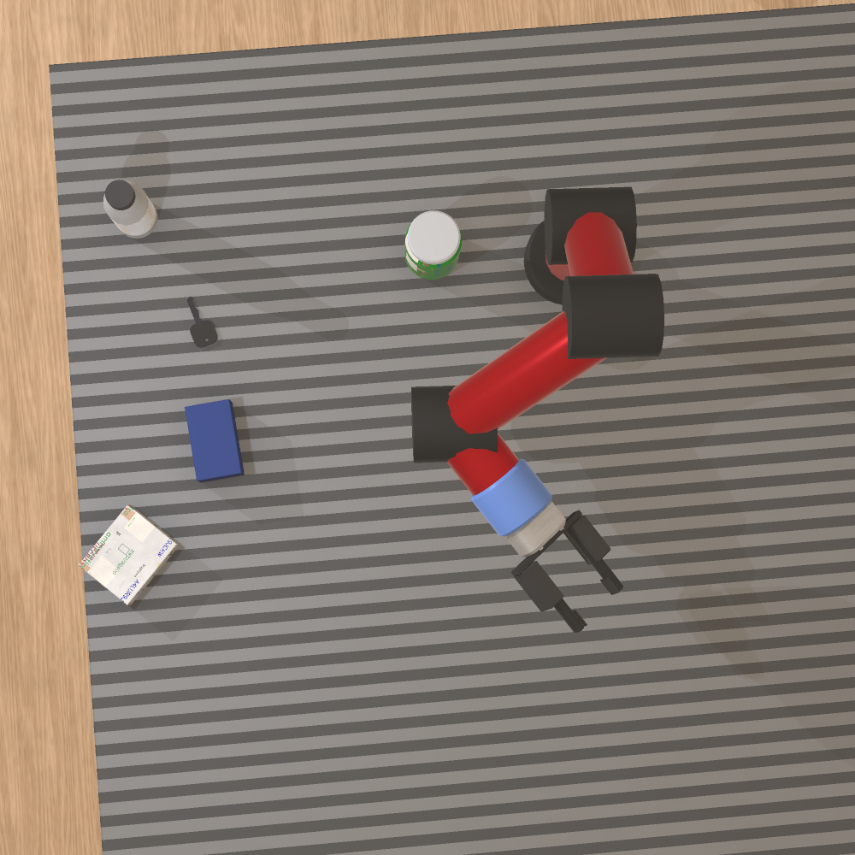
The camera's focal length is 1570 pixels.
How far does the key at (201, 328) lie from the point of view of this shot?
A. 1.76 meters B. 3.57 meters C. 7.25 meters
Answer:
A
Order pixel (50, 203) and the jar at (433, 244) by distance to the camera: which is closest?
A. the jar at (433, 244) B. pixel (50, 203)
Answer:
A
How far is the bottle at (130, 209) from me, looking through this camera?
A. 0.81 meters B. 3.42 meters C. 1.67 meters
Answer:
C
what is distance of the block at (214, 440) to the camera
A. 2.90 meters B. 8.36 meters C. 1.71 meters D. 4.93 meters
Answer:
C
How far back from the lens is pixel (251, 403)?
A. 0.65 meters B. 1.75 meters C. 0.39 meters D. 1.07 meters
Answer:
B
